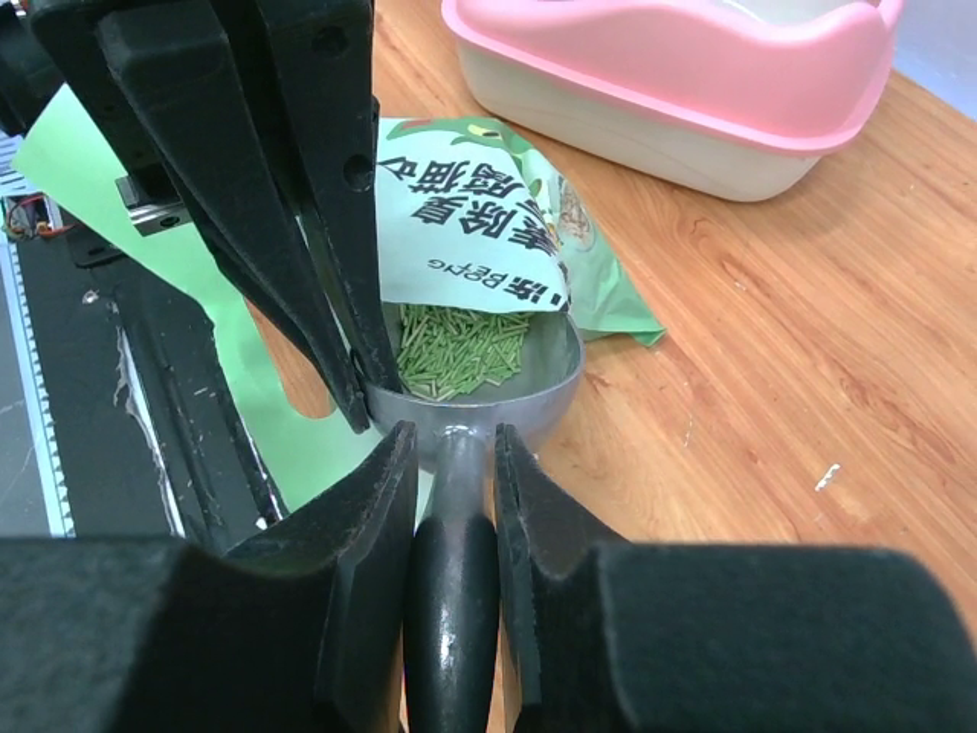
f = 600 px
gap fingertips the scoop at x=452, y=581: 4.7 centimetres
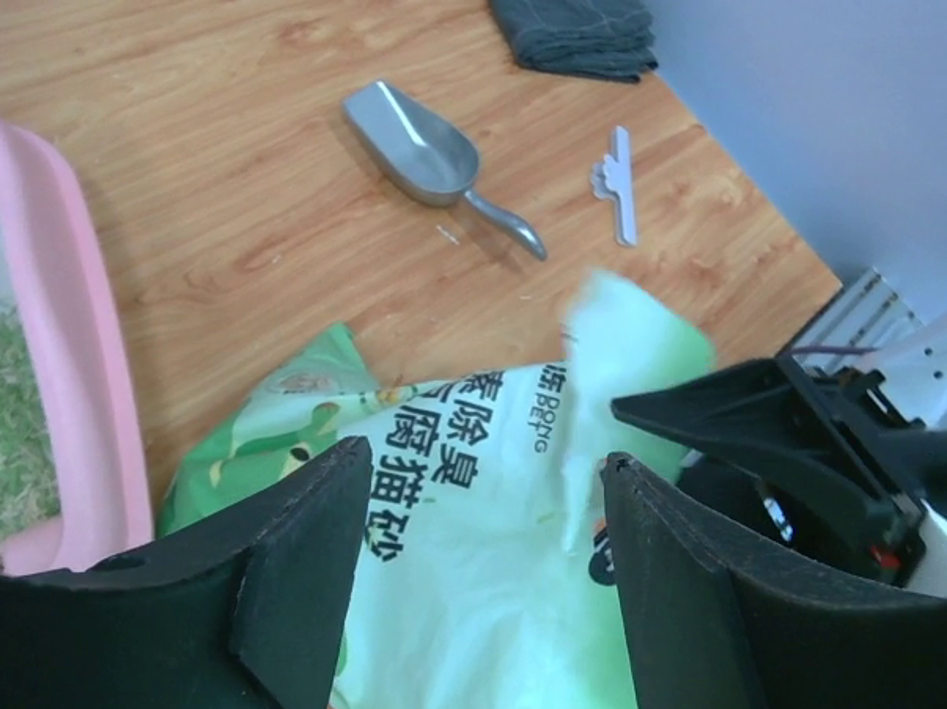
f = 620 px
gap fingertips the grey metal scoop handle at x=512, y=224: 42.9 centimetres
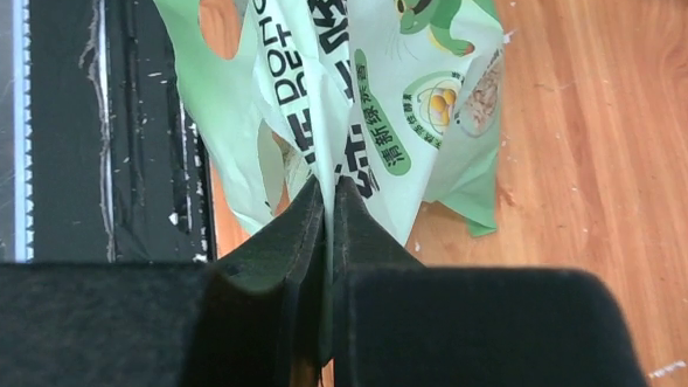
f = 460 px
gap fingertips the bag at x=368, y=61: 6.3 centimetres
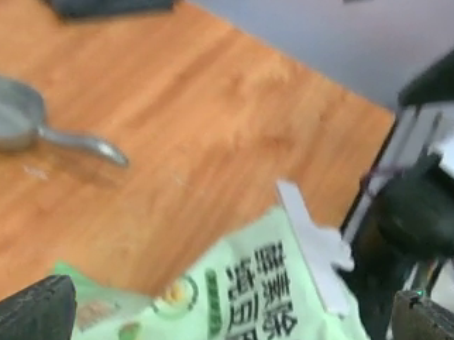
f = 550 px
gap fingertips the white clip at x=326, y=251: 26.2 centimetres
